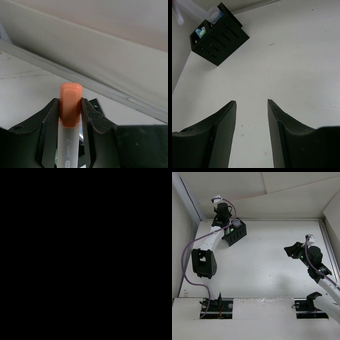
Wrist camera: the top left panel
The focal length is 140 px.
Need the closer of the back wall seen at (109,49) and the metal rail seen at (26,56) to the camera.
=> It looks like the back wall is nearer.
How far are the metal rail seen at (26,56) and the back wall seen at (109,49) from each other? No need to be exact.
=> Best guess: 28 cm.
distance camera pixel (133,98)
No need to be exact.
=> Close to 52 cm.
